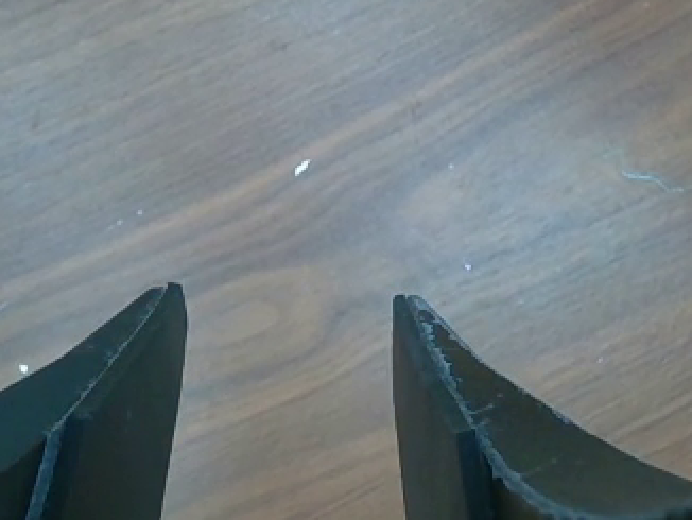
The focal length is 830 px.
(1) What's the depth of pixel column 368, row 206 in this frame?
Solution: About 374 mm
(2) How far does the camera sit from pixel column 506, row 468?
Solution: About 75 mm
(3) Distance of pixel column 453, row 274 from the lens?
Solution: About 383 mm
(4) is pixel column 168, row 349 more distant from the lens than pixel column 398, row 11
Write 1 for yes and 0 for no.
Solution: 0
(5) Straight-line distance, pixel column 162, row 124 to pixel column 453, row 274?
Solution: About 147 mm
